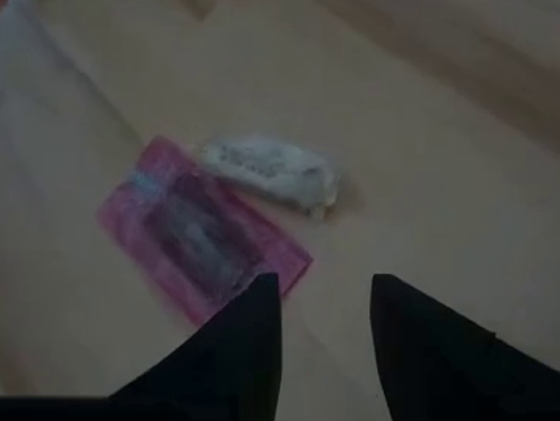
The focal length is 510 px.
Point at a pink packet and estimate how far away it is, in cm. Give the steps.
Location: (197, 239)
Opposite edges: (161, 288), (235, 197)
Size in pixels = sqrt((235 - 161)^2 + (288 - 197)^2) = 117 px
Real size ≈ 5.4 cm
Distance from the camera = focal length * real size / size in pixels = 510 * 5.4 / 117 = 23.5 cm
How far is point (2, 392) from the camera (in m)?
0.253
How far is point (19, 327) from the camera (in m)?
0.263
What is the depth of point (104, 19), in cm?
32.2
